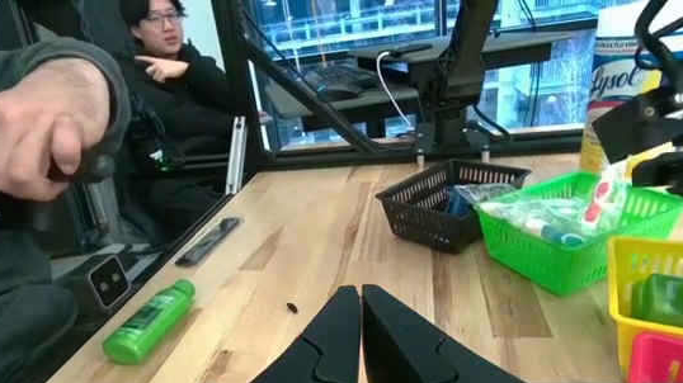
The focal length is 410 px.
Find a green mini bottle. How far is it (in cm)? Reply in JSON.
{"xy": [135, 337], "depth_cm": 34.4}
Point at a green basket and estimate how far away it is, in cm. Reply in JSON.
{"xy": [564, 268], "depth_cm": 33.6}
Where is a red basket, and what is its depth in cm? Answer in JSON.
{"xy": [670, 360], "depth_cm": 21.5}
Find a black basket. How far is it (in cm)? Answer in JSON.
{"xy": [425, 195], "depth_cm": 53.3}
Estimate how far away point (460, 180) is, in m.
0.553
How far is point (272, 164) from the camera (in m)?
0.804
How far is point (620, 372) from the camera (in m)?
0.277
